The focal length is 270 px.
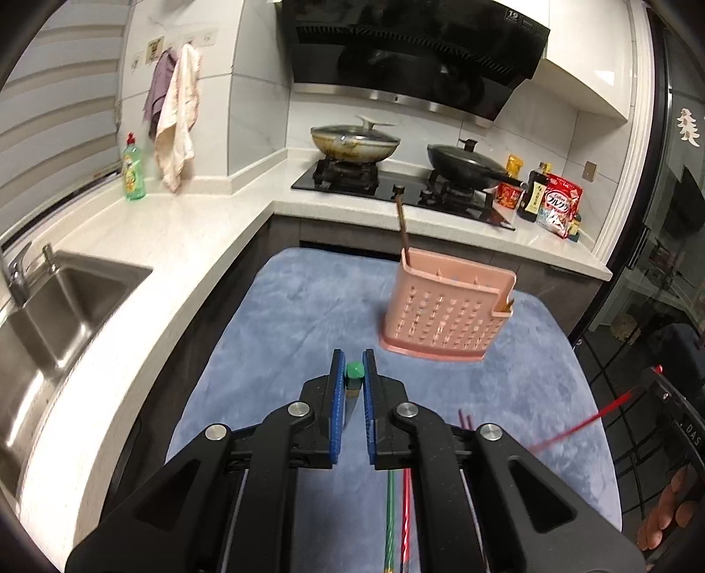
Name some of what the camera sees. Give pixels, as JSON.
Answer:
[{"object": "green chopstick", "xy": [354, 371]}]

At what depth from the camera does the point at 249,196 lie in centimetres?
69.6

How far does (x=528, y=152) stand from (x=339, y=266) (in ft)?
3.961

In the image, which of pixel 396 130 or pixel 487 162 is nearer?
pixel 487 162

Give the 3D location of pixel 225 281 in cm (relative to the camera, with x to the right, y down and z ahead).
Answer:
(-25.3, -0.9, 49.4)

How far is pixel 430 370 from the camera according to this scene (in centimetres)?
38.7

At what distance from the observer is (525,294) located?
610 mm

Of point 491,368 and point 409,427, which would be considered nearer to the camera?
point 409,427

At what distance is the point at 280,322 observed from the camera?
419mm

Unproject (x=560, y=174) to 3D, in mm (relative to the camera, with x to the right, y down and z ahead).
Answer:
(1137, -614, 1068)

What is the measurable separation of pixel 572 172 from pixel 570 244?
0.487m

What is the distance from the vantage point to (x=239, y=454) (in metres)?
0.058

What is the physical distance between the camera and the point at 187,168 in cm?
63.8

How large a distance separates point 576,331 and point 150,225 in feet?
5.458

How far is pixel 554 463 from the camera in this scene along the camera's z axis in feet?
0.826

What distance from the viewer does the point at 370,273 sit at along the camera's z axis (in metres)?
0.568

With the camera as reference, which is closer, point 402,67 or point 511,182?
point 511,182

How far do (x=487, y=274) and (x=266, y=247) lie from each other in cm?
60.3
